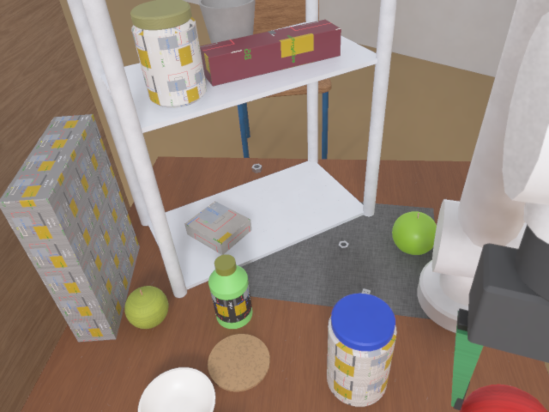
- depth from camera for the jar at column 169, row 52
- Roughly 54.3 cm.
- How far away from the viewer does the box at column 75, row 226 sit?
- That's 57.8 cm.
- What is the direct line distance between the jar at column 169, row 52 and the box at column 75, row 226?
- The distance is about 24.5 cm.
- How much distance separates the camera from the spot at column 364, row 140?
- The depth is 248.8 cm.
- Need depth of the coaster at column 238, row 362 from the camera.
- It's 64.4 cm away.
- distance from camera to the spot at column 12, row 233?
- Around 75.9 cm.
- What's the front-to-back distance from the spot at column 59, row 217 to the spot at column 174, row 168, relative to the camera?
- About 48.8 cm.
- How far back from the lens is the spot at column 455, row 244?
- The depth is 58.9 cm.
